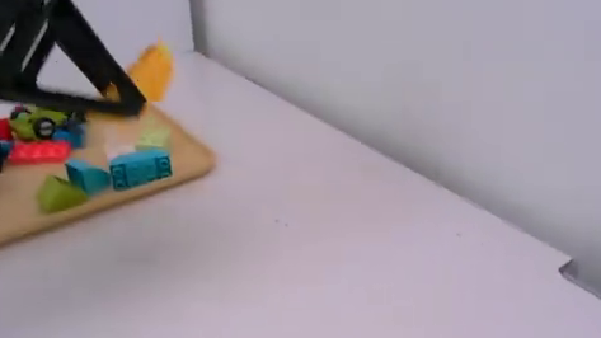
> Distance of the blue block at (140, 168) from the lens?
Along the camera's viewing axis, the blue block at (140, 168) is 51.9 centimetres out.
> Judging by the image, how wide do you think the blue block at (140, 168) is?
Width-wise, the blue block at (140, 168) comes in at 3.4 centimetres.
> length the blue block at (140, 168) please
Measured along its longest side, the blue block at (140, 168) is about 6.1 centimetres.
